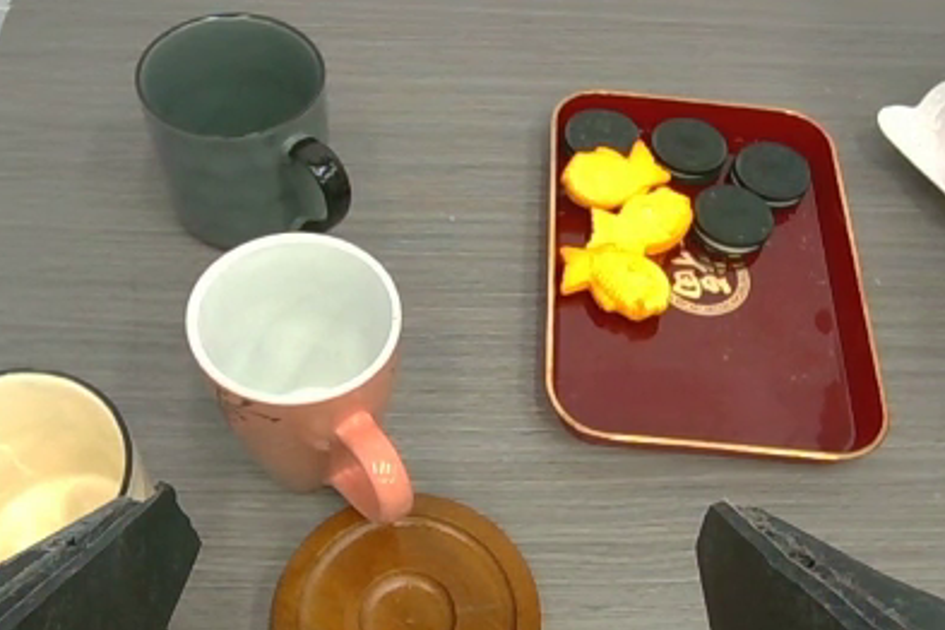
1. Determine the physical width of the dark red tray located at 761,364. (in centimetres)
16.8
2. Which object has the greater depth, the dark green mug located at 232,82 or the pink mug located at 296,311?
dark green mug
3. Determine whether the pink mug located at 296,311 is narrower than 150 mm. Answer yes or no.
Yes
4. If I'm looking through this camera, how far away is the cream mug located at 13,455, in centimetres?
38.0
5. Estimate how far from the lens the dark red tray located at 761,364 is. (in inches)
19.1
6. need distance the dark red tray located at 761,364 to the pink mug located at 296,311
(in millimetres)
239
